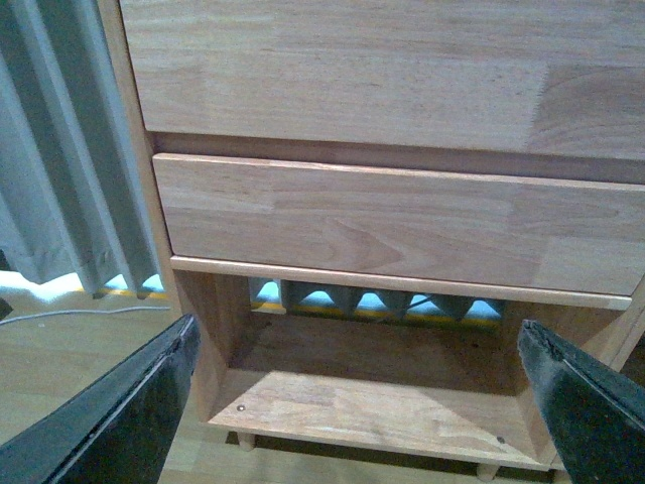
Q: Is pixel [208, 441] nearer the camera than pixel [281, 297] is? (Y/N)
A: Y.
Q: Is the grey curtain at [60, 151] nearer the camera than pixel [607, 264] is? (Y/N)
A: N.
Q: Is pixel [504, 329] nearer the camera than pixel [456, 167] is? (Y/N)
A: N.
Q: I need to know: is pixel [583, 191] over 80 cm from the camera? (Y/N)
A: N.
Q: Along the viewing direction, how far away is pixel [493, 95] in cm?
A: 35.5
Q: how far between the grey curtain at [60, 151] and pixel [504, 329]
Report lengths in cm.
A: 108.9
